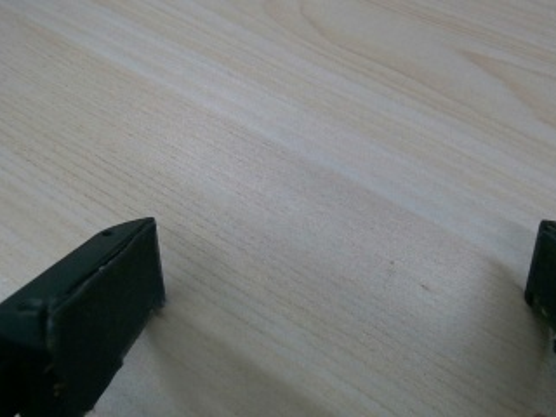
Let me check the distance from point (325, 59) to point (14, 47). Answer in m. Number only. 0.128
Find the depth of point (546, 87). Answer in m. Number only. 0.131
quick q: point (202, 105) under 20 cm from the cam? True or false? true
